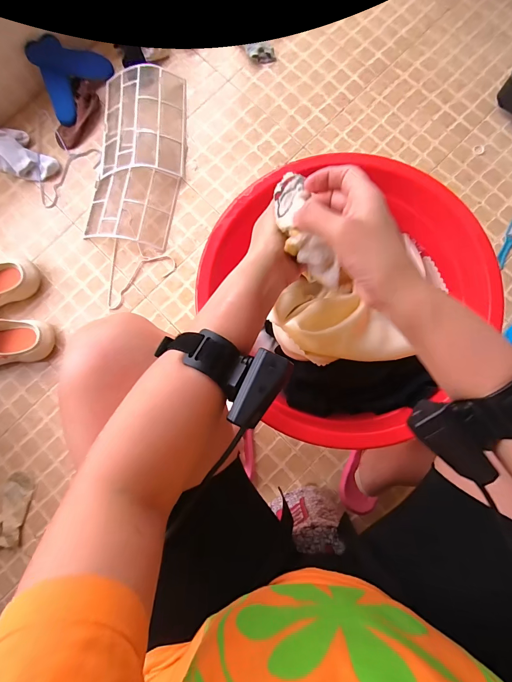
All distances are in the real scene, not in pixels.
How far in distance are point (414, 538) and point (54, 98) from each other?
4.313 ft

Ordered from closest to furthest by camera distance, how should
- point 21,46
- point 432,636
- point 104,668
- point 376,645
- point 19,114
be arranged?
point 104,668
point 376,645
point 432,636
point 21,46
point 19,114

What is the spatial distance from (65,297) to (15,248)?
20.2 centimetres

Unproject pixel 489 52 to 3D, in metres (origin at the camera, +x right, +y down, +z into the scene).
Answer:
(0.648, -0.801, 0.913)

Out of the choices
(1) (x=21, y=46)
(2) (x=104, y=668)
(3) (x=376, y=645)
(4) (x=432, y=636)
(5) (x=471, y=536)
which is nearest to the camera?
(2) (x=104, y=668)

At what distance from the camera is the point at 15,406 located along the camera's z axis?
0.869 meters

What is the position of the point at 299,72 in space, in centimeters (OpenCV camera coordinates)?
(12.4, -76.3, 93.3)

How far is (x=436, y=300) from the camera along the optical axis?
0.236 metres

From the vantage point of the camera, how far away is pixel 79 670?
156 millimetres

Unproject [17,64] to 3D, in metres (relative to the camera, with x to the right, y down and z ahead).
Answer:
(-0.645, -0.748, 0.890)

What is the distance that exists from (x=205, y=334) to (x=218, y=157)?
2.649 feet

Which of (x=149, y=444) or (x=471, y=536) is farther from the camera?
(x=471, y=536)

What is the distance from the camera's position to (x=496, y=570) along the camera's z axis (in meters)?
0.351

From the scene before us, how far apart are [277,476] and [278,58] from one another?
115.2 centimetres

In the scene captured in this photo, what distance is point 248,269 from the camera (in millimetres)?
318

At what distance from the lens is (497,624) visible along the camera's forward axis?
34.0cm

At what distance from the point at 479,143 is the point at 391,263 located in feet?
3.189

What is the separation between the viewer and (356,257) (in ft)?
0.820

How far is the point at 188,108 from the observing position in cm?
93.7

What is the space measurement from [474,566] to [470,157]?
0.990 metres

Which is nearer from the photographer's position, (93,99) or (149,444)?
(149,444)

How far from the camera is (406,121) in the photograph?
91.2 cm

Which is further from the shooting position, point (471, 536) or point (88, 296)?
point (88, 296)
